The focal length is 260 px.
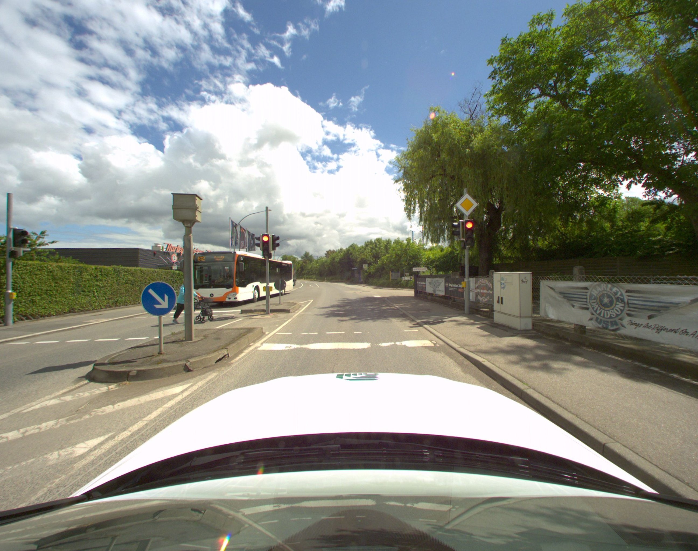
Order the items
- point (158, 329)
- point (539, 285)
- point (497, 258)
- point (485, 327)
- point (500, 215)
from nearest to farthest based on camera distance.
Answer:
point (539, 285)
point (485, 327)
point (158, 329)
point (500, 215)
point (497, 258)

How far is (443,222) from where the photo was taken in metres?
18.5

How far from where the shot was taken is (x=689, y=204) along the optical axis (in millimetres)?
10069

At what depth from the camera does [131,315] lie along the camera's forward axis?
10.9m

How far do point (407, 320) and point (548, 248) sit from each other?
17154 mm

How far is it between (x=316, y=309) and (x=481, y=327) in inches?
277

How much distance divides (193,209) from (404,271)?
32254 mm

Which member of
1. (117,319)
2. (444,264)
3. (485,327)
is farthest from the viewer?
(444,264)

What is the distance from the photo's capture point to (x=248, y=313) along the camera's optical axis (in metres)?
10.5

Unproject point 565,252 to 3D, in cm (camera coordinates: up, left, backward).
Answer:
(144, -1415, -1745)

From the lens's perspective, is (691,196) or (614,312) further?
(691,196)

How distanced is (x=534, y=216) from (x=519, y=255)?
17.7ft

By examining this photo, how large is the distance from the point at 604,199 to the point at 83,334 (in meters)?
25.9

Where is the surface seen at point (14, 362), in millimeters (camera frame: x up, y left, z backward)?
(-1660, 6467, -4977)

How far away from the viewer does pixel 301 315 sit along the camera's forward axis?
989 cm

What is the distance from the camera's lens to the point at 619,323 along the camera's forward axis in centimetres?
419

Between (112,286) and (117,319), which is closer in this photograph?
(117,319)

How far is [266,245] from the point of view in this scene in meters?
10.2

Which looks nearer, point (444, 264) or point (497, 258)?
point (497, 258)

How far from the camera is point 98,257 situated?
81.2 feet

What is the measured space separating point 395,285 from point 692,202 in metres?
25.7

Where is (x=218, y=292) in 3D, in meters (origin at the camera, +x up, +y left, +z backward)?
(-0.93, 6.96, -13.39)

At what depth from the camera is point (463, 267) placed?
20829 mm
